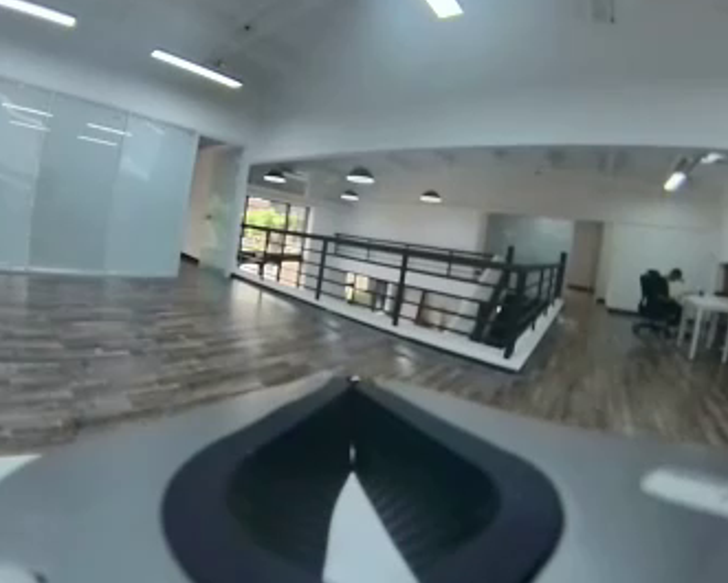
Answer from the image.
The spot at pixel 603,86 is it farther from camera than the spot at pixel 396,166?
No.
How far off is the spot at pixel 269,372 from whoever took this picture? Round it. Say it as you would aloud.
Two hundred twenty-five centimetres.
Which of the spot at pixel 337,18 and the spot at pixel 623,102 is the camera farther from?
The spot at pixel 337,18.
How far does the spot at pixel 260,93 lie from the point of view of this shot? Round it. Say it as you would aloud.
Four hundred fifty-eight centimetres.
